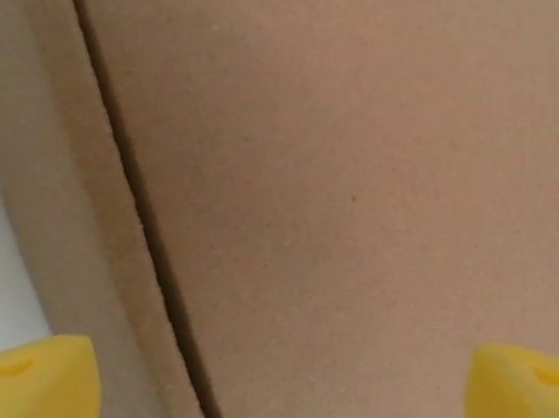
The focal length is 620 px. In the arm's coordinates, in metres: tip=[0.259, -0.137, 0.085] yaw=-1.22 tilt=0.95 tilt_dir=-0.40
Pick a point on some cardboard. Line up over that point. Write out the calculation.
Cardboard: pixel (323, 129)
Spot straight below the gripper: (191, 350)
Offset right in the image ≈ 0.033 m
Offset up in the image ≈ 0.046 m
Image right, in the arm's axes = (cos(yaw), sin(yaw)) = (cos(-1.22), sin(-1.22)) = (0.344, -0.939)
Image up, in the arm's axes = (-sin(yaw), cos(yaw)) = (0.939, 0.344)
Move = offset right × image right + offset up × image up = 0.033 × (0.344, -0.939) + 0.046 × (0.939, 0.344) = (0.055, -0.015) m
New position = tip + move = (0.259, -0.137) + (0.055, -0.015) = (0.314, -0.152) m
Distance to move = √(0.055² + (-0.015)²) = 0.057 m
Lined up before the move (within 0.02 m)? 0.057 ≥ 0.02, so no
